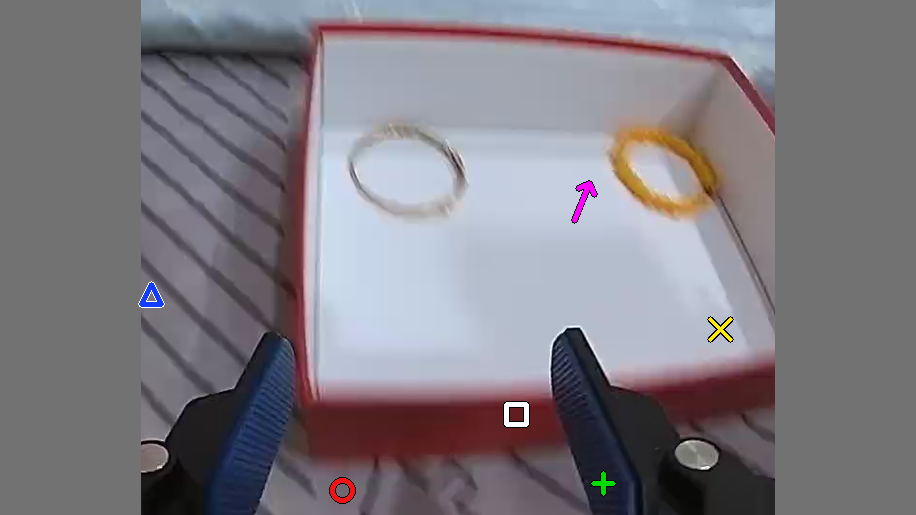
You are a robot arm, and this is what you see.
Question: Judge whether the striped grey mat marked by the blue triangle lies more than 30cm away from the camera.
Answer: nope

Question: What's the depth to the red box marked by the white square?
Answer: About 17.1cm from the camera.

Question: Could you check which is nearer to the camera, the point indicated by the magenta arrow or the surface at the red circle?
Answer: The surface at the red circle, it seems.

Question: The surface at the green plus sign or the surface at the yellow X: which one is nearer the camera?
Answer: The surface at the green plus sign is closer to the camera.

